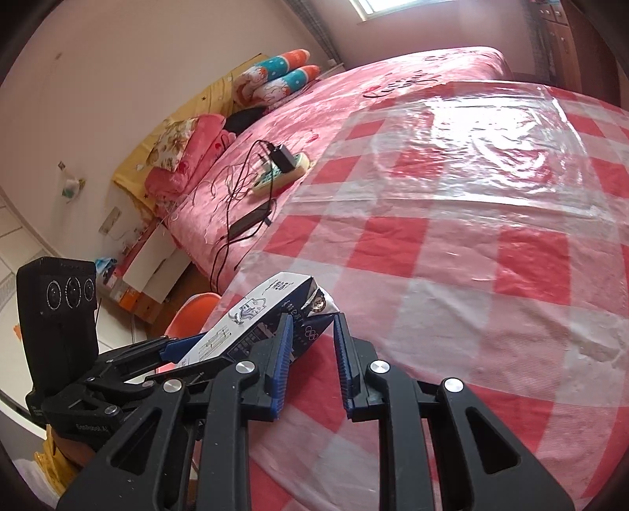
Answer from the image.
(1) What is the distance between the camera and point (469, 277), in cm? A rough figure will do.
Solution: Approximately 13 centimetres
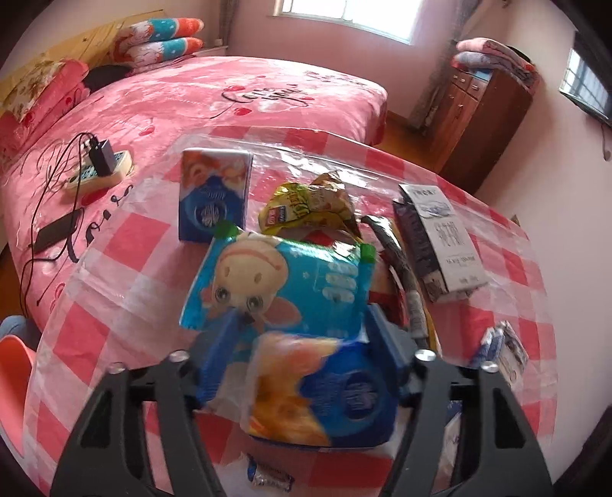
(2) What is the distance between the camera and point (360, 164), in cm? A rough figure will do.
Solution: Approximately 29 centimetres
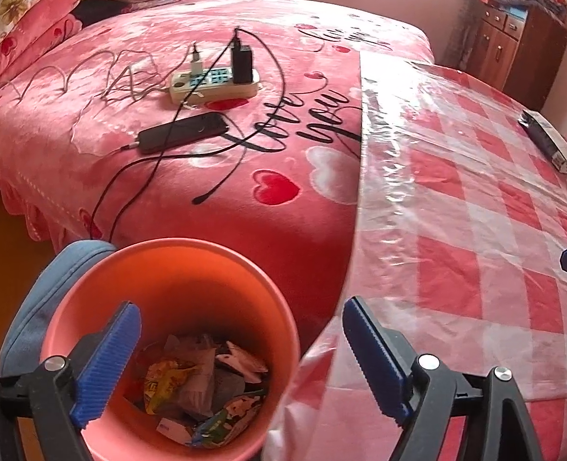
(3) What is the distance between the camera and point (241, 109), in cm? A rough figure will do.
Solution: Approximately 46 centimetres
